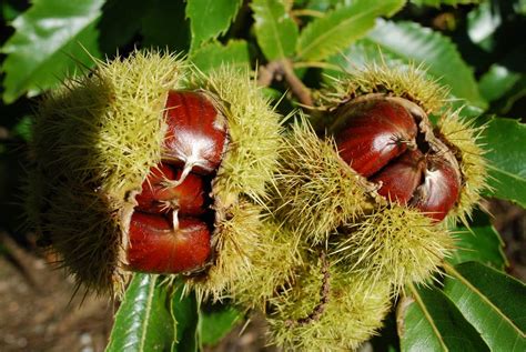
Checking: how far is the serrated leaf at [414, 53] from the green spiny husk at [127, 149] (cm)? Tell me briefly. Around 15.1 cm.
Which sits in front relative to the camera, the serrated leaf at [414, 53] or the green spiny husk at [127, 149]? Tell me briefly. The closer one is the green spiny husk.
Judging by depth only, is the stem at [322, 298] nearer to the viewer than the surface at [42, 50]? Yep.
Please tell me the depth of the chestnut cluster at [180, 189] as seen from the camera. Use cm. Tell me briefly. I'd estimate 28.1 cm.
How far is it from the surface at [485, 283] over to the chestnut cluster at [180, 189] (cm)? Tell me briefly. Around 11.9 cm, point to point.
